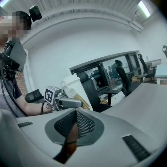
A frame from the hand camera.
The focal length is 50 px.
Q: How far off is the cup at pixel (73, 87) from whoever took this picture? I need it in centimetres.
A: Around 17.6 cm
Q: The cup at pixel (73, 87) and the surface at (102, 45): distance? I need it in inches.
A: Around 60.8 in
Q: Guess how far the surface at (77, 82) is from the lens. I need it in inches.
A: Around 7.4 in
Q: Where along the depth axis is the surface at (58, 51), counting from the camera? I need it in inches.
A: Around 37.7 in
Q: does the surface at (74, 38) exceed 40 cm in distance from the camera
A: Yes
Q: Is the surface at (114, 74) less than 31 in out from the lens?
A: No
